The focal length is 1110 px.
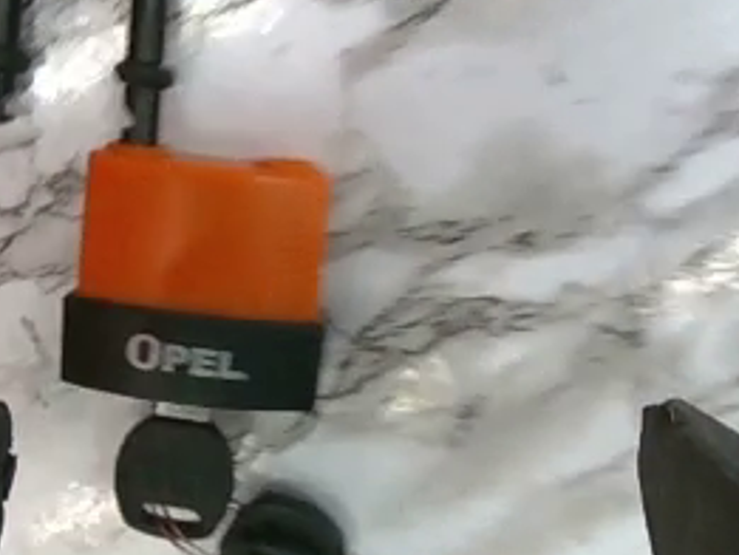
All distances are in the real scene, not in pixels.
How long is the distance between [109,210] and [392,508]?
8.3 centimetres

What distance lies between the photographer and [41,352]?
0.699ft

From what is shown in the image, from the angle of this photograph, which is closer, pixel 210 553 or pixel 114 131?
pixel 114 131

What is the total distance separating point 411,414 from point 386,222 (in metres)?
0.039

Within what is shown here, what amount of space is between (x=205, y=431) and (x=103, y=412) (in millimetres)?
27

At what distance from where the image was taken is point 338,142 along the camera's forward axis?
0.203m

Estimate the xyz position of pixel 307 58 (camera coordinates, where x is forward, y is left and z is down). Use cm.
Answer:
(19.9, 1.1, -3.9)

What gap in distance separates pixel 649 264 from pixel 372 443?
0.064m

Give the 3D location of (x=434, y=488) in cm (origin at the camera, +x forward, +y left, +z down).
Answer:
(22.2, -1.3, 4.2)

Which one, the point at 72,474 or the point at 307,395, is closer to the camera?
the point at 307,395

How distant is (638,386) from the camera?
0.217 metres

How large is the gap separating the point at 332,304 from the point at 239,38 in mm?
52

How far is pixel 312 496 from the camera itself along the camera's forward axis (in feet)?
0.727

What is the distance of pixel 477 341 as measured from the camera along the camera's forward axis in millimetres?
214

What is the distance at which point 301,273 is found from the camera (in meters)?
0.190

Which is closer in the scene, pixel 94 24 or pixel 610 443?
pixel 94 24

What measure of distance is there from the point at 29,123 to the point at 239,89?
3.9 centimetres

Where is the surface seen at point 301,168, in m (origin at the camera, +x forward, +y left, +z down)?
(0.192, 0.012, -0.019)

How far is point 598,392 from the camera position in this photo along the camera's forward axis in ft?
0.712

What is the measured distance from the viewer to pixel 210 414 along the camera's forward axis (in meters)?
0.216

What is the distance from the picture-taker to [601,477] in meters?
0.222
